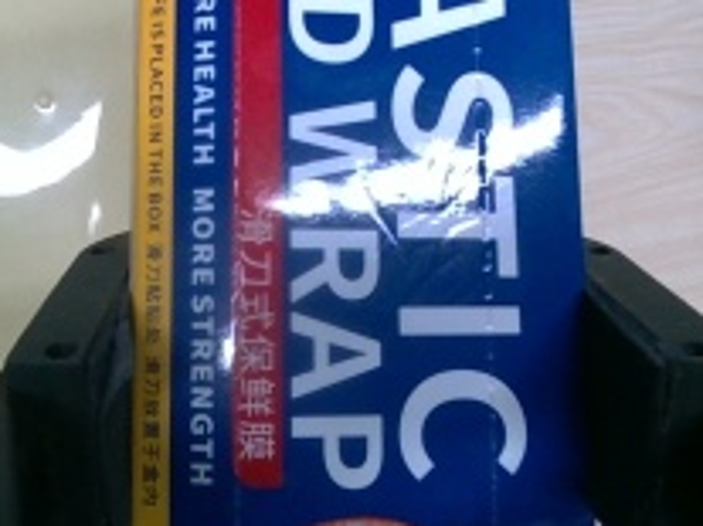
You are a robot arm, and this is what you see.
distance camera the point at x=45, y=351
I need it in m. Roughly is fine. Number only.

0.07

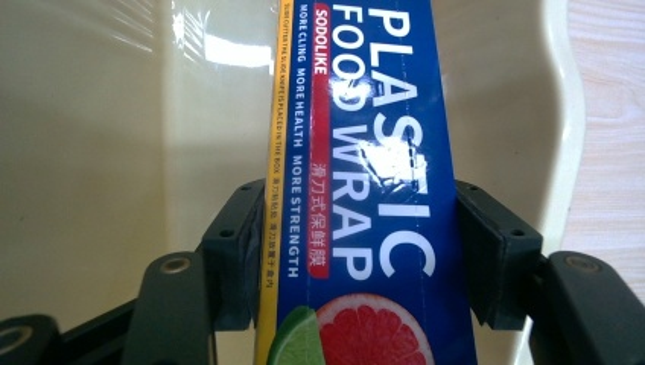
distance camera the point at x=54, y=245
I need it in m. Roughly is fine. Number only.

0.11

